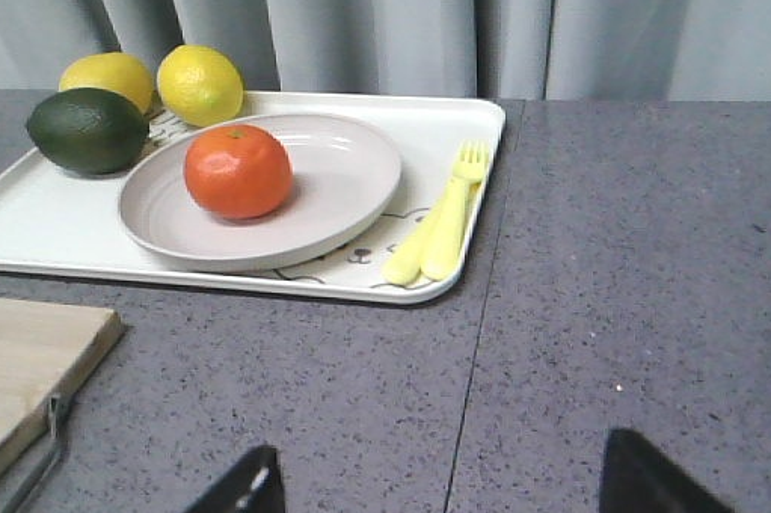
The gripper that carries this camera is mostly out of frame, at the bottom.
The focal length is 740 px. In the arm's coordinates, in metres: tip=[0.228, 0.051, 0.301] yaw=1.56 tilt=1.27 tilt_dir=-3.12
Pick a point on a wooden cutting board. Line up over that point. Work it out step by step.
Wooden cutting board: pixel (26, 352)
Going straight down, the gripper lands: below the image
Offset right in the image ≈ -0.250 m
Offset up in the image ≈ 0.234 m
Image right, in the arm's axes = (cos(yaw), sin(yaw)) = (cos(1.56), sin(1.56)) = (0.011, 1.000)
Image up, in the arm's axes = (-sin(yaw), cos(yaw)) = (-1.000, 0.011)
Move = offset right × image right + offset up × image up = -0.250 × (0.011, 1.000) + 0.234 × (-1.000, 0.011) = (-0.237, -0.247) m
Target = tip + move = (0.228, 0.051) + (-0.237, -0.247) = (-0.009, -0.196) m
Distance to move = √((-0.237)² + (-0.247)²) = 0.342 m
Lined up before the move (within 0.02 m)? 0.342 ≥ 0.02, so no
